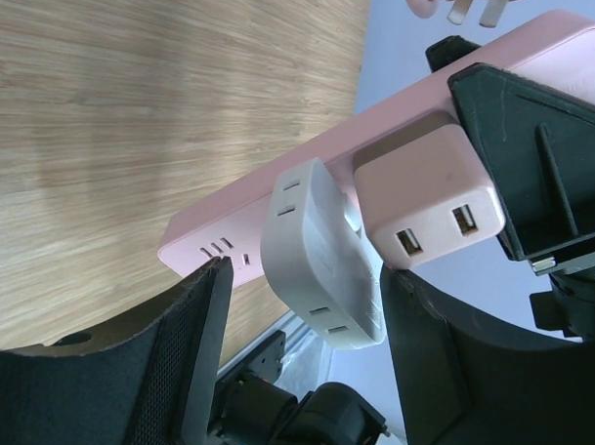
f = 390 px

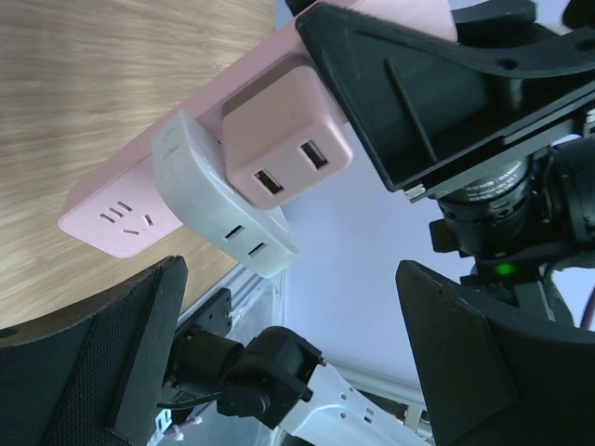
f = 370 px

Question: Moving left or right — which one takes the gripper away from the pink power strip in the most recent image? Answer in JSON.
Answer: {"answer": "right"}

